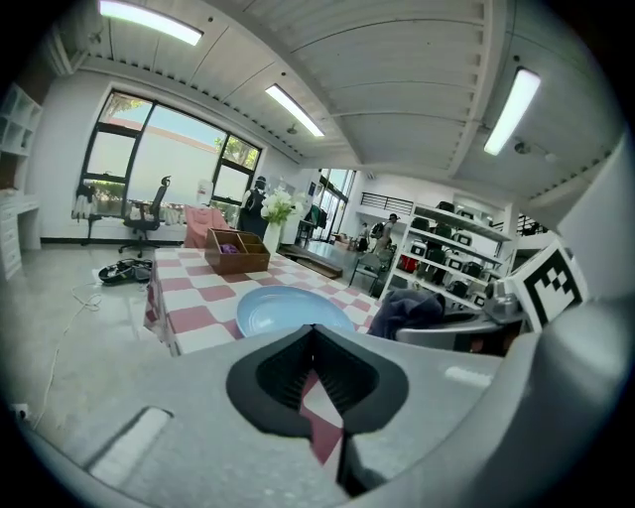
distance from the cloth located at (409, 309) to the plate located at (288, 309) (m): 0.28
the cloth located at (409, 309) depth (m): 0.14
the plate located at (288, 309) depth estimate (m): 0.35
farther one between the spot at (184, 177) and the spot at (208, 234): spot at (184, 177)
the spot at (361, 232) depth from viewpoint (m): 4.89
greater camera distance (the spot at (236, 124), the spot at (294, 190)): spot at (294, 190)
